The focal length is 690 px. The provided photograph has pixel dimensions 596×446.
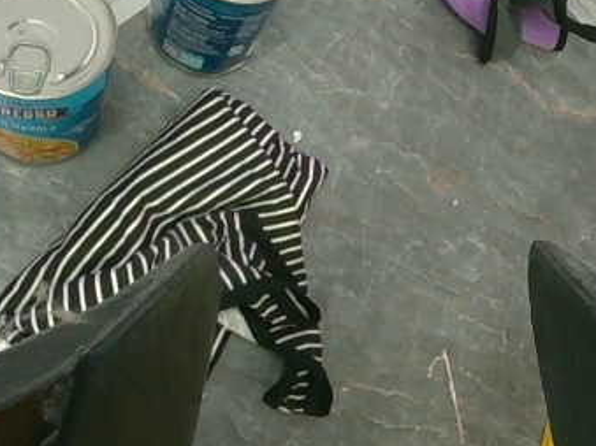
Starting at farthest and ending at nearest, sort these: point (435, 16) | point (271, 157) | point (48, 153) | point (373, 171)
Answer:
point (435, 16), point (373, 171), point (271, 157), point (48, 153)

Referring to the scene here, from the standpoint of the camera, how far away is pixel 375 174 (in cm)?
54.8

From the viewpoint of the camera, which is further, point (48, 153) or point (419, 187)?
point (419, 187)

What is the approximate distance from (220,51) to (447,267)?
24.3 cm

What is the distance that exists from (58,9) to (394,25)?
0.302 meters

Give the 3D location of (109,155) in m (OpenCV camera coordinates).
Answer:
(-0.128, -0.047, 0.488)

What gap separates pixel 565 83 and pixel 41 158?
1.536ft

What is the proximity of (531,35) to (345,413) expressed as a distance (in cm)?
38.6

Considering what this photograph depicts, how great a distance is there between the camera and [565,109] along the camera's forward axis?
0.628 meters

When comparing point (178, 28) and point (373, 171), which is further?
point (373, 171)

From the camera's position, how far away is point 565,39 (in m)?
0.629

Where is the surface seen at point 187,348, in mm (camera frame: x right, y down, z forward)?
(-19, 22, 127)

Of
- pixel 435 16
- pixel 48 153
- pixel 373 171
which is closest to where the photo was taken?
pixel 48 153

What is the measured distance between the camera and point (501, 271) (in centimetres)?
56.4

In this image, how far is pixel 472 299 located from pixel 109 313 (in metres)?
0.474

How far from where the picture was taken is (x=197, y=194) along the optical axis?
461 millimetres

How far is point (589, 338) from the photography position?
0.102 metres

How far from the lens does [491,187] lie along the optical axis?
0.580 metres

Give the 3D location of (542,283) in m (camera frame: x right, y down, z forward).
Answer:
(0.048, 0.012, 0.130)

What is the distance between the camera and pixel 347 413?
1.630ft

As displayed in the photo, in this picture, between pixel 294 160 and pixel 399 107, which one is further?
pixel 399 107

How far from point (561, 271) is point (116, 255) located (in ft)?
1.159

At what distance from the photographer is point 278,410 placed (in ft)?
1.581
